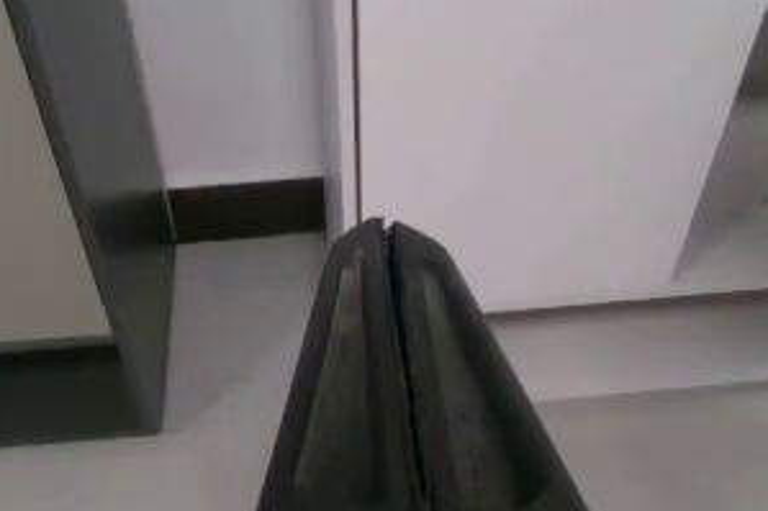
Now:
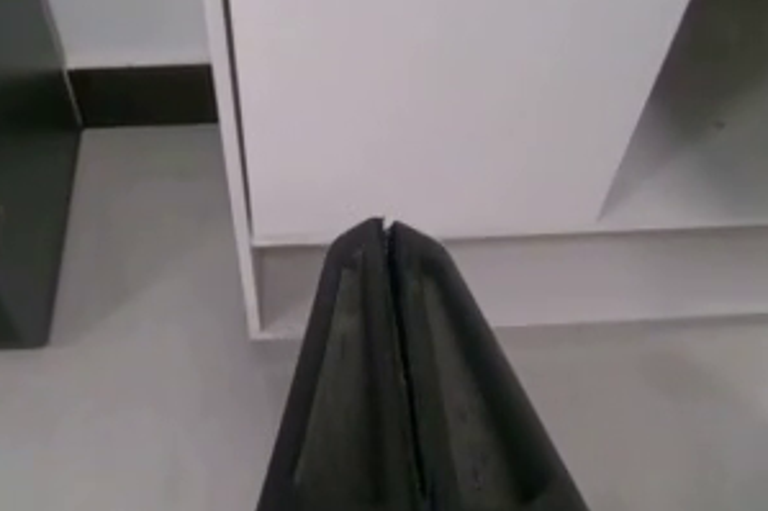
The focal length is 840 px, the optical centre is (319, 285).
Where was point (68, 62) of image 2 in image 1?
[168, 184]
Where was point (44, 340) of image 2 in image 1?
[158, 428]
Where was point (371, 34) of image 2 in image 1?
[468, 123]
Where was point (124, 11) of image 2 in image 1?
[221, 136]
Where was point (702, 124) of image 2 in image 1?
[750, 202]
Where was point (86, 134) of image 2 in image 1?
[180, 249]
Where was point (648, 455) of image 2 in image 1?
[738, 510]
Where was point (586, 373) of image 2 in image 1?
[668, 438]
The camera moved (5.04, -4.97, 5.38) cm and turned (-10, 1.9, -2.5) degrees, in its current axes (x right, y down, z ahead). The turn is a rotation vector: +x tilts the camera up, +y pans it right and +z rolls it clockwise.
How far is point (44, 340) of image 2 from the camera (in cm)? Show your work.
Match in image 1: (158, 428)
Lens distortion: small
Corrected for the turn = (158, 428) rotated by (10, -1.9, 2.5) degrees = (128, 273)
Disparity in x = 128 - 44 = 84 px
Pixels from centre = 128 - 319 = -191 px
Depth = (focal length * move right - pixels from centre * move ahead) / disparity = (840 * 5.04 - (-191) * 5.38) / 84 = (4233.6 - (-1027.58)) / 84 = 5261.18 / 84 = 62.6 cm
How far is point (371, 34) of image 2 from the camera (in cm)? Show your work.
Match in image 1: (468, 123)
Lens distortion: small
Corrected for the turn = (468, 123) rotated by (10, -1.9, 2.5) degrees = (457, -28)
Disparity in x = 457 - 371 = 86 px
Pixels from centre = 457 - 319 = 138 px
Depth = (focal length * move right - pixels from centre * move ahead) / disparity = (840 * 5.04 - 138 * 5.38) / 86 = (4233.6 - 742.44) / 86 = 3491.16 / 86 = 40.6 cm
